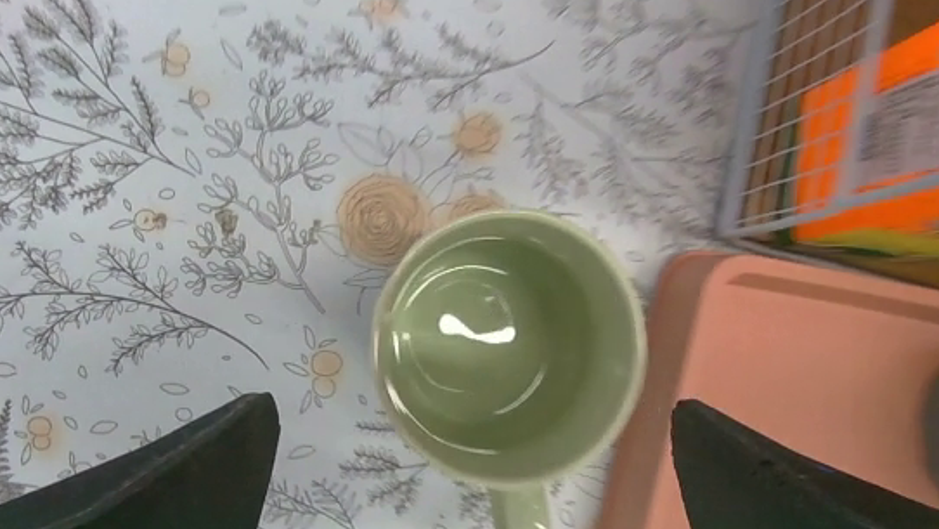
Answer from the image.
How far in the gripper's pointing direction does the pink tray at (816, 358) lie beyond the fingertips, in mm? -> 104 mm
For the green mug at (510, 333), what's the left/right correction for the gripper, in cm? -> right by 1.4 cm
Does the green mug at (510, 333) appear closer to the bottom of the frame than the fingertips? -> no
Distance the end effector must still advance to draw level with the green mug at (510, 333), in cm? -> 10.6 cm
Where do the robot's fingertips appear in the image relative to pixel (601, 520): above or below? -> above
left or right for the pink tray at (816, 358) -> right
